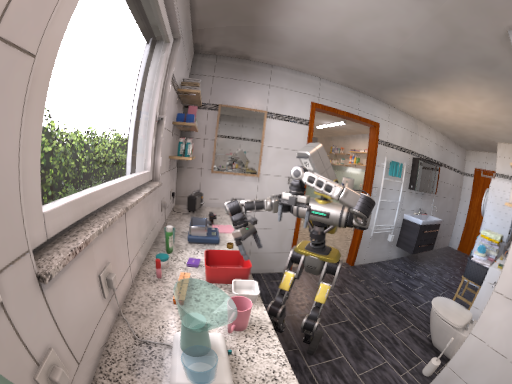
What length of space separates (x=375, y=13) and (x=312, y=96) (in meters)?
1.34

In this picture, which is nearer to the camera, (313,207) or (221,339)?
(221,339)

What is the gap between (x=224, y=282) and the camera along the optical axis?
85.0 centimetres

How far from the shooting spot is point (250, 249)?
92.57 inches

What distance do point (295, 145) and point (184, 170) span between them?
47.30 inches

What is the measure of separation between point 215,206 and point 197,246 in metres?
1.00

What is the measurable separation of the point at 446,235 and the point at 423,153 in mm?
2433

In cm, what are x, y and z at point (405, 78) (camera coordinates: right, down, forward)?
(152.1, -115.5, 156.1)

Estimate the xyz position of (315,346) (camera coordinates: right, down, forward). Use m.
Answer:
(0.413, 1.071, 1.158)

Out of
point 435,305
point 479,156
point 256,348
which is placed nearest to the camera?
point 256,348

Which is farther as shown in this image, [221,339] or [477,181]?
[477,181]

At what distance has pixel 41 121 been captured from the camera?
0.23 m

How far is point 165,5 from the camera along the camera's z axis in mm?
714

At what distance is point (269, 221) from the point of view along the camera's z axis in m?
2.34

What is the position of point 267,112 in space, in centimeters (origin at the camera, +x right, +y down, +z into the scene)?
(12.0, -83.2, 211.1)

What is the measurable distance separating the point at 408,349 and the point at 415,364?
0.19 metres

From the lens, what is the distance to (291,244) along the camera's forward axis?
2.46m

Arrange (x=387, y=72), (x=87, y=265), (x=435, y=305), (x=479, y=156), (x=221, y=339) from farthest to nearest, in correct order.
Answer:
(x=479, y=156) → (x=387, y=72) → (x=435, y=305) → (x=221, y=339) → (x=87, y=265)

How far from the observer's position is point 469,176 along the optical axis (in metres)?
3.17

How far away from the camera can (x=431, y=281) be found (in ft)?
7.14

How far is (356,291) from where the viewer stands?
6.916 ft

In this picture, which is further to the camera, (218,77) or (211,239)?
(218,77)

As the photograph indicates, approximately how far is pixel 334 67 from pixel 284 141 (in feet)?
3.21
